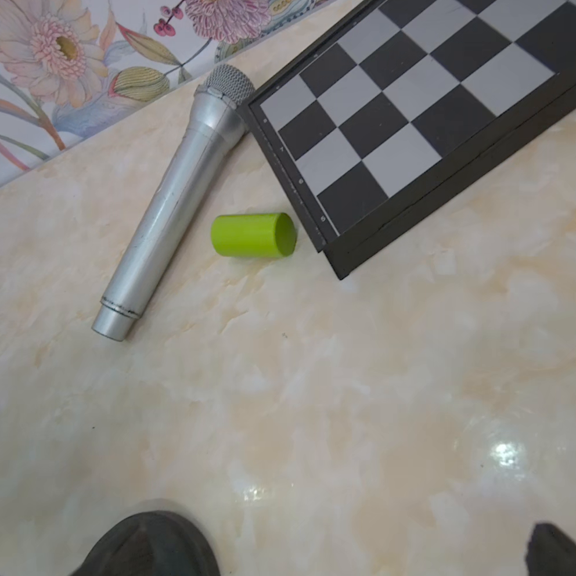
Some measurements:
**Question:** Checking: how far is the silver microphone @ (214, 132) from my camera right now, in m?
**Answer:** 0.325 m.

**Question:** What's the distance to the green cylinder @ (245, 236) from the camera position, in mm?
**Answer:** 282 mm.

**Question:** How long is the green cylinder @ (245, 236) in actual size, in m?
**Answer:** 0.063 m.

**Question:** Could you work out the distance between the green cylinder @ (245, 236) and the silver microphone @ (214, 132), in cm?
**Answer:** 10.7 cm.

